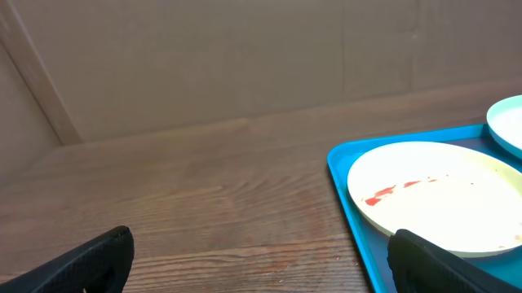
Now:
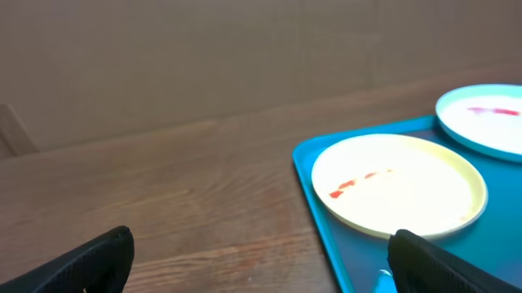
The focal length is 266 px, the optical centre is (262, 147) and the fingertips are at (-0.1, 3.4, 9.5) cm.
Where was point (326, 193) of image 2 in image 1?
[362, 199]
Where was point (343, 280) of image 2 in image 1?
[380, 290]
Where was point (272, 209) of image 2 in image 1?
[304, 212]
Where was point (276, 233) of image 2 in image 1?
[309, 237]
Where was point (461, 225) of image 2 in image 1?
[515, 244]
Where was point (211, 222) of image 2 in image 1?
[243, 220]
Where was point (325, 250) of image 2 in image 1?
[361, 258]
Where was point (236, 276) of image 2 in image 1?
[267, 276]
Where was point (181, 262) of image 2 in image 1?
[212, 257]
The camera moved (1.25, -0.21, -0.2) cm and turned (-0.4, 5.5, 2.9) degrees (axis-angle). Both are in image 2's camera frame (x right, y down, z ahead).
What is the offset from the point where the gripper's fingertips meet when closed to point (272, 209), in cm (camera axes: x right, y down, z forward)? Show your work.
Match in image 1: (304, 212)
Lens distortion: small
With the camera's turn undone = (304, 212) rotated by (0.4, -5.5, -2.9) degrees = (281, 208)
Disparity in x = 281 - 272 = 9 px, too small to triangulate
Depth by eye ~ 33.7 cm
Right of the camera = (x - centre x) * depth / focal length = (272 - 262) * 33.7 / 266 = 1.3 cm
Down from the camera = (y - centre y) * depth / focal length = (209 - 147) * 33.7 / 266 = 7.9 cm
Offset = (right, down, depth) - fingertips = (1.3, 7.9, 33.7) - (-0.1, 3.4, 9.5) = (1.4, 4.5, 24.2) cm
Is that point where the fingertips would close? no
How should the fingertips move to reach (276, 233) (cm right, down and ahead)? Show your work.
Match in image 1: (309, 237)
Lens distortion: small
With the camera's turn undone = (309, 237) rotated by (0.4, -5.5, -2.9) degrees = (287, 232)
Disparity in x = 287 - 276 = 11 px
Pixels from centre = 287 - 262 = 25 px
Depth = (focal length * move right - pixels from centre * move ahead) / disparity = (266 * 1.25 - 25 * (-0.2)) / 11 = (332.5 - (-5)) / 11 = 337.5 / 11 = 30.7 cm
Right of the camera = (x - centre x) * depth / focal length = (276 - 262) * 30.7 / 266 = 1.6 cm
Down from the camera = (y - centre y) * depth / focal length = (233 - 147) * 30.7 / 266 = 9.9 cm
Offset = (right, down, depth) - fingertips = (1.6, 9.9, 30.7) - (-0.1, 3.4, 9.5) = (1.7, 6.5, 21.2) cm
Is that point where the fingertips would close? no
